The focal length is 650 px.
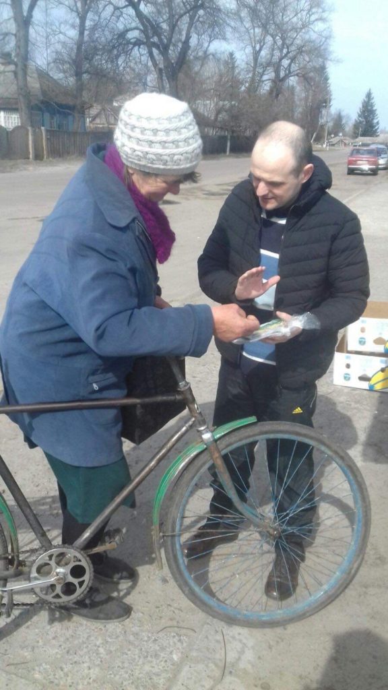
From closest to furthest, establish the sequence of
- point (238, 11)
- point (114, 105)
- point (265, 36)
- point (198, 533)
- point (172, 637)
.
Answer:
point (172, 637)
point (198, 533)
point (238, 11)
point (114, 105)
point (265, 36)

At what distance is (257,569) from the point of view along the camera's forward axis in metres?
2.87

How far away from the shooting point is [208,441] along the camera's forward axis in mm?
2334

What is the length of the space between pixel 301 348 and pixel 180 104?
1.07m

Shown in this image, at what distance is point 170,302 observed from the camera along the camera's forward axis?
694 cm

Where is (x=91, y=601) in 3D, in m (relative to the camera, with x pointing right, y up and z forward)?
(-0.40, -1.01, 2.58)

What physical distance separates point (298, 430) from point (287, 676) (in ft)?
2.87

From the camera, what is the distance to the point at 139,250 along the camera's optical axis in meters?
2.01

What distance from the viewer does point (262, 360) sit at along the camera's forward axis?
2.69 meters

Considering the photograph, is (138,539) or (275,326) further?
(138,539)

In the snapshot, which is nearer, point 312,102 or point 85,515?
point 85,515

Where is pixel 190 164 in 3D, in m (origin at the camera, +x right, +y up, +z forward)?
(-0.01, 0.56, 2.03)

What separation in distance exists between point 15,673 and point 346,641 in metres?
1.23

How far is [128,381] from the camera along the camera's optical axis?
232 centimetres

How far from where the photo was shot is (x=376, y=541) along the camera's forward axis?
3074 millimetres

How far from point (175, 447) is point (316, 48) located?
2355 inches

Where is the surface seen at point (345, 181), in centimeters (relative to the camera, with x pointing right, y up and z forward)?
(626, 673, 2686)

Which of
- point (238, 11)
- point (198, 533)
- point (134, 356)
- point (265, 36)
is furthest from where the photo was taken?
point (265, 36)

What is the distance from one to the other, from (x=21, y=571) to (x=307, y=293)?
149 cm

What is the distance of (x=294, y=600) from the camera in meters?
2.70

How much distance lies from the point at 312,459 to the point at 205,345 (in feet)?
3.01

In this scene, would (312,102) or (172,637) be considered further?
(312,102)

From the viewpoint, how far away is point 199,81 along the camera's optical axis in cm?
4697
